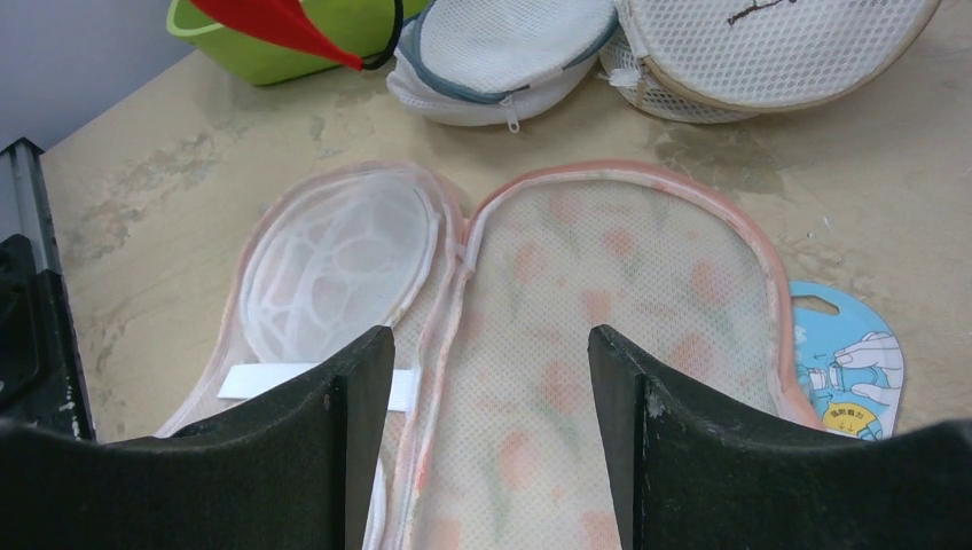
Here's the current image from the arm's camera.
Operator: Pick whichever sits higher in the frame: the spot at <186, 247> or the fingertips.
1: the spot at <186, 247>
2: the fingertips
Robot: 1
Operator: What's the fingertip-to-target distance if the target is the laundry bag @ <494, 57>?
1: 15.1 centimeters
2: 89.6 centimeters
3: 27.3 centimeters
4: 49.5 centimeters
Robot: 3
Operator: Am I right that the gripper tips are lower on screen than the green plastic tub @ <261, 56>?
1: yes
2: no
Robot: 1
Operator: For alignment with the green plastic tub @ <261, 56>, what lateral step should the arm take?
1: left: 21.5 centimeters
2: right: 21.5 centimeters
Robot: 1
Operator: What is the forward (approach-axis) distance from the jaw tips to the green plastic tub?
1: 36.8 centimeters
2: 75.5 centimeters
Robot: 1
